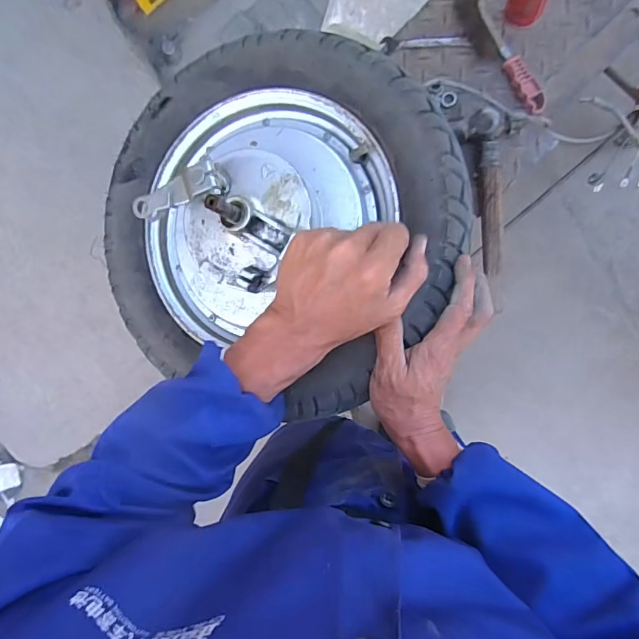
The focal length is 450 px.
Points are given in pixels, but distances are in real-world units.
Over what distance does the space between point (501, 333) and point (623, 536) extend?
851 mm

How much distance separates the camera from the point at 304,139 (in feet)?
1.477

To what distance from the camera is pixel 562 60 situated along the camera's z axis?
73.6cm

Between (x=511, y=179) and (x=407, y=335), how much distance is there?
18.40 inches

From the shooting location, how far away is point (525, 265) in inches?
55.33

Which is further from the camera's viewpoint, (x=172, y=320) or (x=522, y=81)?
(x=522, y=81)

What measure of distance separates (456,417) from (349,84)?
120.8 cm

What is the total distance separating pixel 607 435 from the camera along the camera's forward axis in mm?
1492

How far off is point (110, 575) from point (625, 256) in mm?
1671

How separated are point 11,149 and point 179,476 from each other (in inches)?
57.03

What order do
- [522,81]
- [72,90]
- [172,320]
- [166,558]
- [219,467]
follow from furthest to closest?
1. [72,90]
2. [522,81]
3. [172,320]
4. [219,467]
5. [166,558]

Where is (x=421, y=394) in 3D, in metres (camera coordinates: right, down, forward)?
(0.091, 0.068, 0.395)

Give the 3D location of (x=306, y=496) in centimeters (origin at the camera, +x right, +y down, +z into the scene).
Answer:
(-1.4, 18.5, 45.6)

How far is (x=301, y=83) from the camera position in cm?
44.7

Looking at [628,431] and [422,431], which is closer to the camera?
[422,431]

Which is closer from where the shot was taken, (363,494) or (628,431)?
(363,494)

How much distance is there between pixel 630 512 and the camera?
1506 mm

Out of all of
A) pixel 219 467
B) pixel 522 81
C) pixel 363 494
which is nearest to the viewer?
pixel 219 467

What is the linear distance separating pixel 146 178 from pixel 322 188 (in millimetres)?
198

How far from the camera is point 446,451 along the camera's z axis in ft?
1.337

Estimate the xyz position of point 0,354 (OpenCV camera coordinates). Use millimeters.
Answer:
(-1094, 124, 1534)

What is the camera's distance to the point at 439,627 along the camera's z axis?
9.94 inches

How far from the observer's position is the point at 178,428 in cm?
34.5
